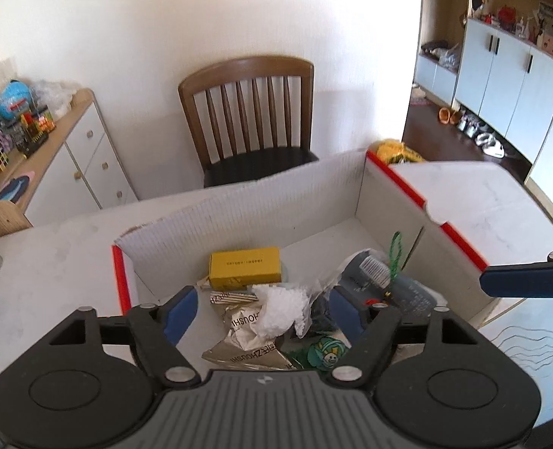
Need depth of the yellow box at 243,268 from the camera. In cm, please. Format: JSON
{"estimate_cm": 27.2}
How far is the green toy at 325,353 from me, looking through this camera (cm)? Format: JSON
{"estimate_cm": 22.6}
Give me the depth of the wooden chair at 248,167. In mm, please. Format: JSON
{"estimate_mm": 987}
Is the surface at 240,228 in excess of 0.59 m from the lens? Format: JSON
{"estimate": false}
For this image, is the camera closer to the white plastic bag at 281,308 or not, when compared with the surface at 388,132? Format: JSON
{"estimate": true}
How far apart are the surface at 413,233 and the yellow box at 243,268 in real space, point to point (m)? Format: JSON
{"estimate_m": 0.177}
